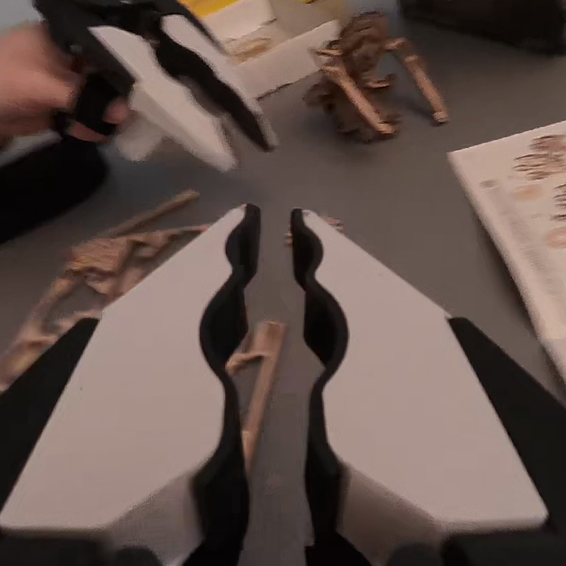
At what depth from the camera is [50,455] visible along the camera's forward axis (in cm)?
7.3

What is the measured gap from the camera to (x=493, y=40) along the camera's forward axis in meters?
0.419

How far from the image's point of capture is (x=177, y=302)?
99 millimetres

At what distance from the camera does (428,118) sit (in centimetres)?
37.1

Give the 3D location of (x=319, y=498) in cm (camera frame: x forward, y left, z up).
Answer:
(7.7, -0.5, -2.9)

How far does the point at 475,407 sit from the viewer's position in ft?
0.260

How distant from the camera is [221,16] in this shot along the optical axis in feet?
1.960

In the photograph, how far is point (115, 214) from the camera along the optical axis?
0.408 metres

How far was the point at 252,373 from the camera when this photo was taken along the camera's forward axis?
0.259 meters

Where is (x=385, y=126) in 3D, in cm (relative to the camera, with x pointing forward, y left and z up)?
(33.9, -6.3, 9.9)

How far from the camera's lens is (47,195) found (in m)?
0.429
